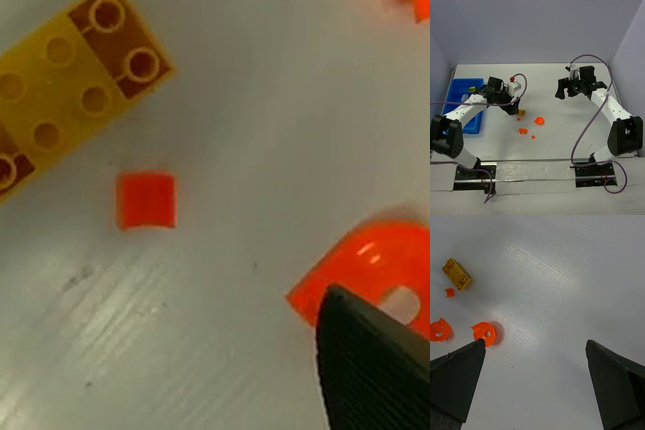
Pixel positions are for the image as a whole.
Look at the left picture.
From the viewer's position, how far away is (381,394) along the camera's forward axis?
115 millimetres

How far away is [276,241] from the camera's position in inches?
10.17

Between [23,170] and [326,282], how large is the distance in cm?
10.6

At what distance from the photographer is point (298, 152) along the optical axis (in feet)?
0.84

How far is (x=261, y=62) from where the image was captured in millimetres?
246

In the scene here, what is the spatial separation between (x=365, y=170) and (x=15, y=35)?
11.8 cm

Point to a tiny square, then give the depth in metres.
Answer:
(143, 202), 0.238 metres

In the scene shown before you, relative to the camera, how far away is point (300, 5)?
0.808 ft

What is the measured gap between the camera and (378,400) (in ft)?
0.38

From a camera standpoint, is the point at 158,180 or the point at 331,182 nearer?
the point at 158,180

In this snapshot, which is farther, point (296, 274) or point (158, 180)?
point (296, 274)

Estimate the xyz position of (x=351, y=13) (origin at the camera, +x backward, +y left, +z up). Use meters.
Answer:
(-0.251, -0.042, 0.062)

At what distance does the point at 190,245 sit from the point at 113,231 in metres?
0.03

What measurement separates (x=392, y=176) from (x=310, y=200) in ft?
0.09

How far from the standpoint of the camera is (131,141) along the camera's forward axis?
0.24 meters

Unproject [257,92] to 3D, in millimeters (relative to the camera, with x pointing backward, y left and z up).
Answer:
(-247, -13, 38)

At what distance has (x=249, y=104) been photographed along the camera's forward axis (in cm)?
24.7
